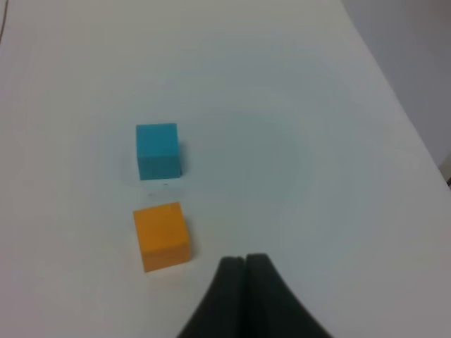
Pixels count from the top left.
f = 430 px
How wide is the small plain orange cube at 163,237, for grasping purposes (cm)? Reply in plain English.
About 4.0cm.
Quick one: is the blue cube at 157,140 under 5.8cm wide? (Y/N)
Y.
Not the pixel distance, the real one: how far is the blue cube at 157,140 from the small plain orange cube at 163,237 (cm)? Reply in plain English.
Just about 10.9cm.
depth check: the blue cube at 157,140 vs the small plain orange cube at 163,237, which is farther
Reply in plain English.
The blue cube, I'd say.
